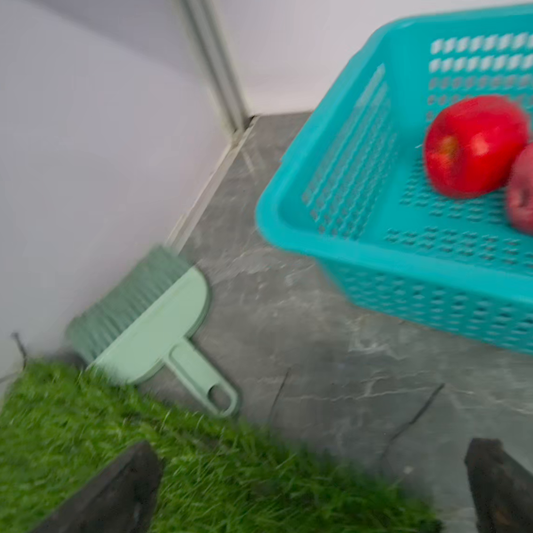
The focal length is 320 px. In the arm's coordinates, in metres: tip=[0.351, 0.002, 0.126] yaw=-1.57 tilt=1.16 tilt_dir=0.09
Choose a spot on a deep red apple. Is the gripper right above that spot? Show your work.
Deep red apple: pixel (477, 134)
Spot straight below the gripper: (338, 499)
Error right in the image ≈ 0.125 m
Error up in the image ≈ 0.210 m
Image right, in the arm's axes = (cos(yaw), sin(yaw)) = (cos(-1.57), sin(-1.57)) = (0.001, -1.000)
Image up, in the arm's axes = (-sin(yaw), cos(yaw)) = (1.000, 0.001)
Move = error right × image right + error up × image up = 0.125 × (0.001, -1.000) + 0.210 × (1.000, 0.001) = (0.210, -0.125) m
Goal = tip + move = (0.351, 0.002) + (0.210, -0.125) = (0.561, -0.123) m
Distance to move = √(0.210² + (-0.125)²) = 0.244 m
Lined up (within 0.02 m)? 0.244 ≥ 0.02, so no
